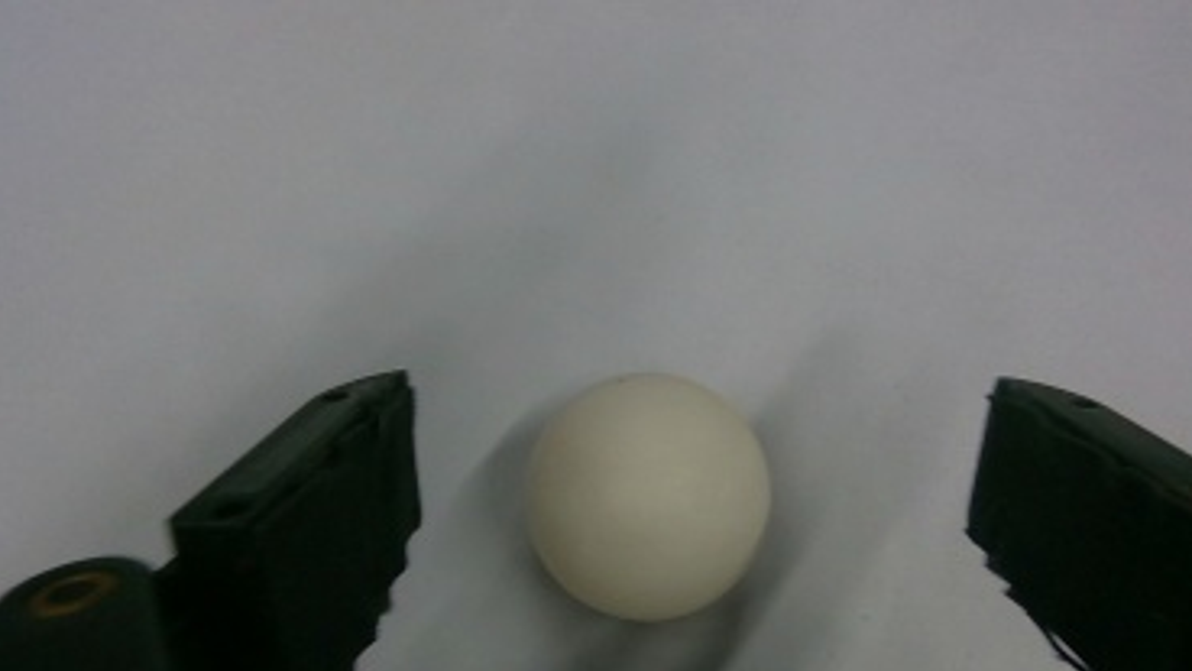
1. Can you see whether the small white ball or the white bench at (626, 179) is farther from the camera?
The white bench.
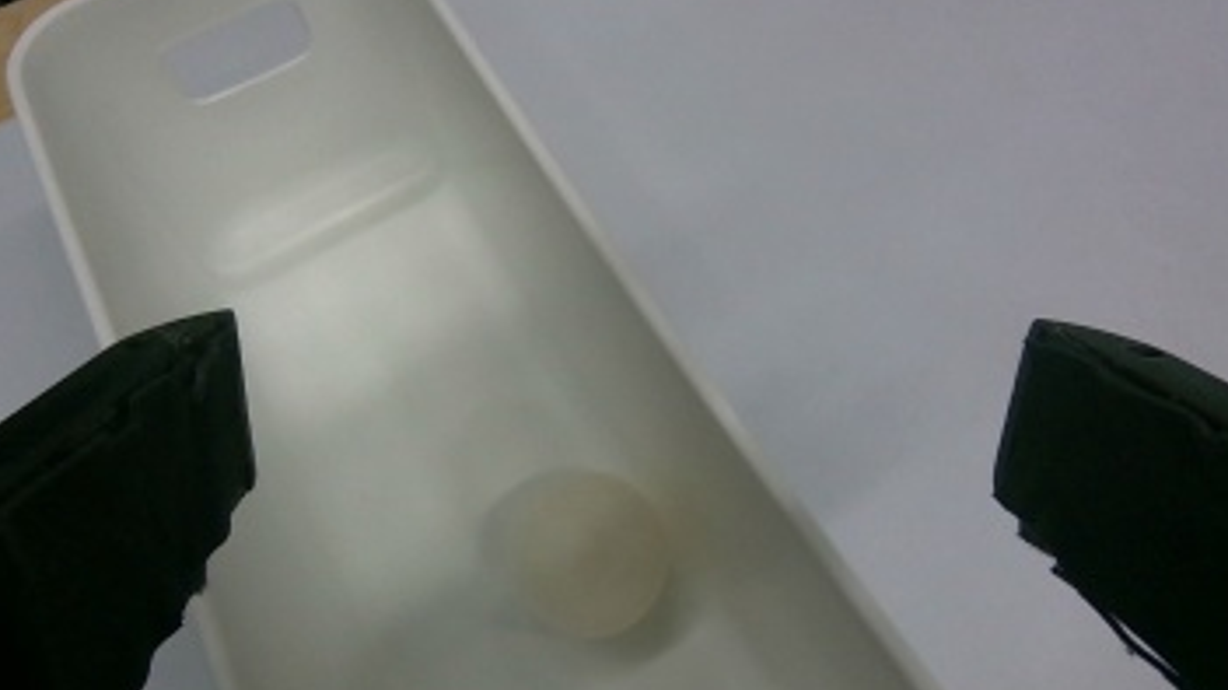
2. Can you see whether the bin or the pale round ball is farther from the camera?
The bin.
